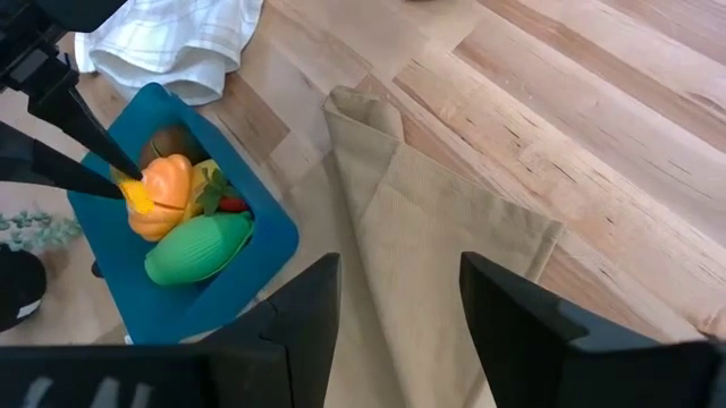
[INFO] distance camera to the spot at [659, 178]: 22.5 cm
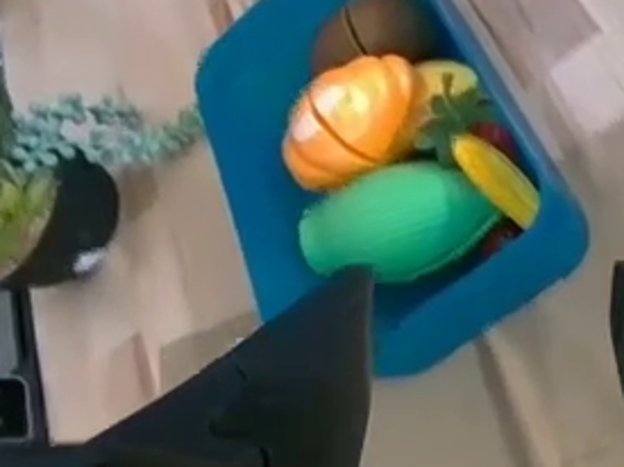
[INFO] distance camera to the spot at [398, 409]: 32.7 cm
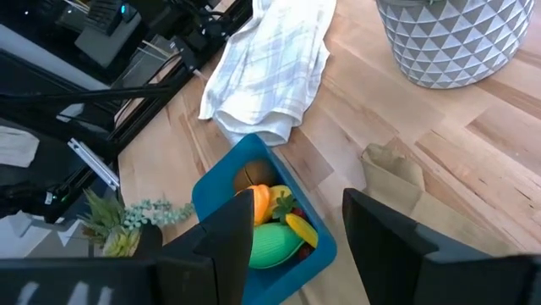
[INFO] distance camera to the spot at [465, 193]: 26.4 cm
